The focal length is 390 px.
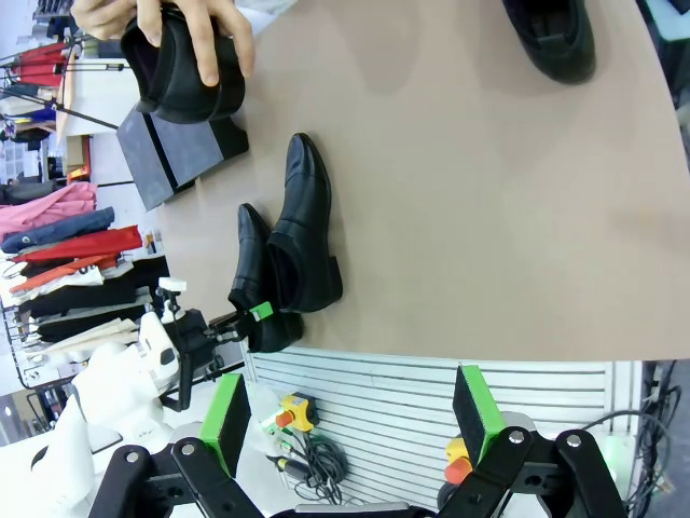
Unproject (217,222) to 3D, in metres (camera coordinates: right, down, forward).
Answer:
(-0.281, -0.096, 0.838)

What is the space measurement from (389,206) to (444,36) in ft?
0.779

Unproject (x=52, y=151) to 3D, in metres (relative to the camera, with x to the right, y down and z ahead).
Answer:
(-5.089, -1.994, 5.282)

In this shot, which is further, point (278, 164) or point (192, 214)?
point (192, 214)

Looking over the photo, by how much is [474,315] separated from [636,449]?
36.5 cm

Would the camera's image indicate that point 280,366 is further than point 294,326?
Yes

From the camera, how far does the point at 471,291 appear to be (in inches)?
18.37

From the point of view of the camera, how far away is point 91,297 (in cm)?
180.7

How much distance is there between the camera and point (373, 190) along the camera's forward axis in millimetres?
534

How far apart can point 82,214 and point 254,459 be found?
1626 millimetres

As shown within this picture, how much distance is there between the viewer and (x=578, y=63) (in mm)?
269

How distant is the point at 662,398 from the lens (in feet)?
1.372

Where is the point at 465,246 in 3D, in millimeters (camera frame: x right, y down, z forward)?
(147, -23, 460)

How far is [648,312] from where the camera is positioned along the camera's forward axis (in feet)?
1.051

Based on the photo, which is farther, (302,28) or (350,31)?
(302,28)

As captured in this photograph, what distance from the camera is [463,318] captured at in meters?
0.481

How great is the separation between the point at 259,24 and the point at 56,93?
4.276 metres

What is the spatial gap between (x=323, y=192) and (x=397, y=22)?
0.269 meters

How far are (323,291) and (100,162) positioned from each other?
624.2 centimetres

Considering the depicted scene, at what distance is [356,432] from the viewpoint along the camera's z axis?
0.887 metres

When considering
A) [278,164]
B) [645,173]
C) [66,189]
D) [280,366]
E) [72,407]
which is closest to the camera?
[645,173]

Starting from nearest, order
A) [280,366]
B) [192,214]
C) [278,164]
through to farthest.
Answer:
1. [278,164]
2. [192,214]
3. [280,366]

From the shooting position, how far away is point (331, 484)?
0.960 metres
